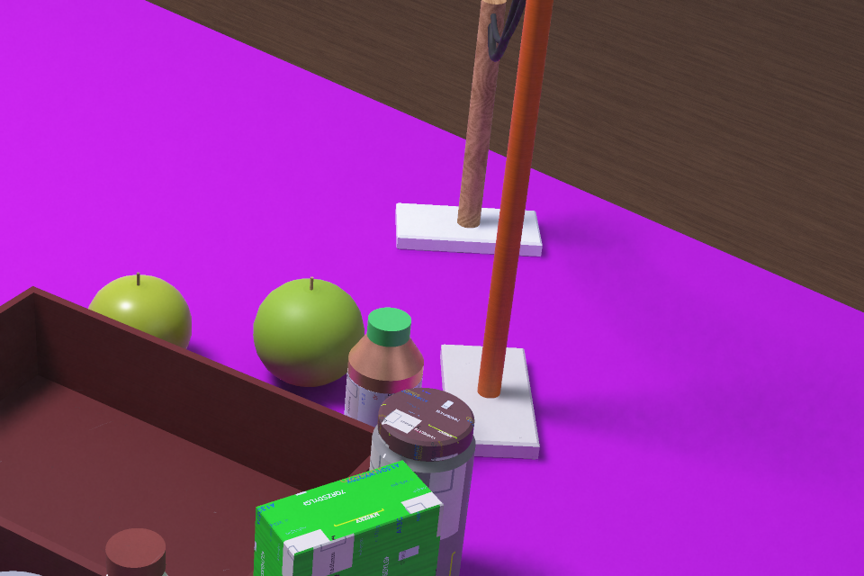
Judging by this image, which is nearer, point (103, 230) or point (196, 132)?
point (103, 230)

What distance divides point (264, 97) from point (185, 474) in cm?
62.3

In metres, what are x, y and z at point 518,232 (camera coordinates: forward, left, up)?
(1.094, -0.061, 0.039)

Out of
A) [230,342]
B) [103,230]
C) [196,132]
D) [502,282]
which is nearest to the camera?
[502,282]

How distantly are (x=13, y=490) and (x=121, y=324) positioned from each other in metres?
0.136

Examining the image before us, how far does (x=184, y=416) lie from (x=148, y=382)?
0.115 feet

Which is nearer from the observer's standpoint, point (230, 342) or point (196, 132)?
point (230, 342)

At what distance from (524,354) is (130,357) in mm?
310

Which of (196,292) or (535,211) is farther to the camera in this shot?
(535,211)

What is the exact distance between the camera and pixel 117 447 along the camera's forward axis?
1097 mm

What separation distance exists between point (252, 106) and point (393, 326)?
58.4 centimetres

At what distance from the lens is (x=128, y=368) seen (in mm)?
1109

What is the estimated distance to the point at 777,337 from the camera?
130.2cm

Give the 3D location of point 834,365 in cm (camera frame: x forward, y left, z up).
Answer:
(127.3, -32.9, -6.4)

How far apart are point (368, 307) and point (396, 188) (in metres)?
0.211

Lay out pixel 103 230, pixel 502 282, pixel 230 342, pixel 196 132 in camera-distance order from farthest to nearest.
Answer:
1. pixel 196 132
2. pixel 103 230
3. pixel 230 342
4. pixel 502 282

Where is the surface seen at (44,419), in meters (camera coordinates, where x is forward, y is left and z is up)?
(1.117, 0.278, -0.094)

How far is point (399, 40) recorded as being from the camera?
12.992 ft

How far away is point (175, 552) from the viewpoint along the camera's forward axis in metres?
1.011

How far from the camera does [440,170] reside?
1.506 meters

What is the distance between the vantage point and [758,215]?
3.326 metres

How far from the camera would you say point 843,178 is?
3513mm

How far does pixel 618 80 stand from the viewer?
3869 mm
